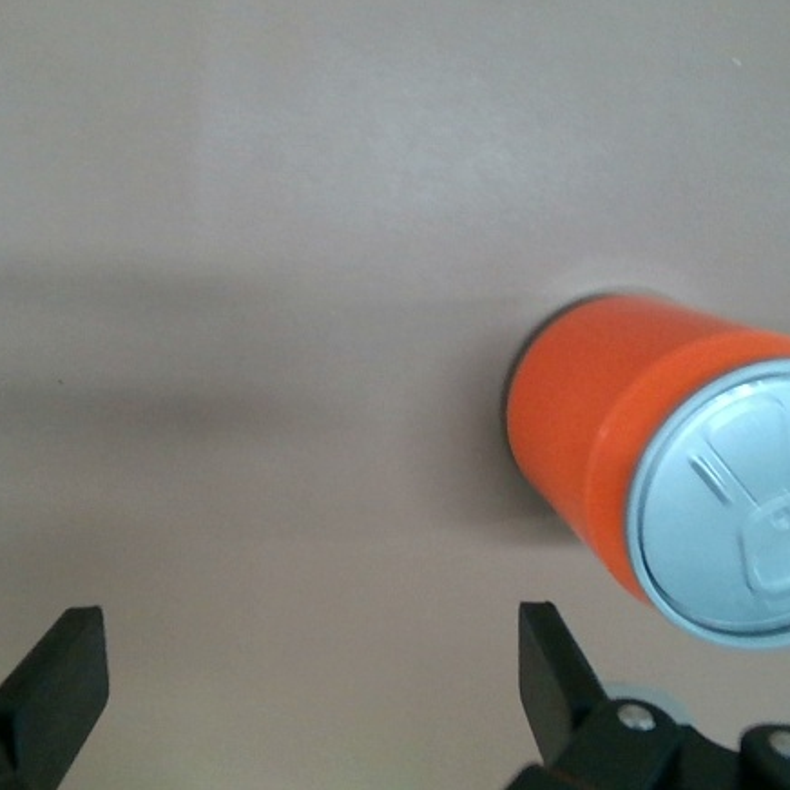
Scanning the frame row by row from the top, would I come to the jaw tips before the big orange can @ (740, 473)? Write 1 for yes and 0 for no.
0.
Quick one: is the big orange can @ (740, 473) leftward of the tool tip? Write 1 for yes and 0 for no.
0
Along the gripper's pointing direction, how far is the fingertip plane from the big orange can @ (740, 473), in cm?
19.7 cm.
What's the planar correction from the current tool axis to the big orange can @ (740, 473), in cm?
Right by 21.2 cm, down by 2.4 cm.
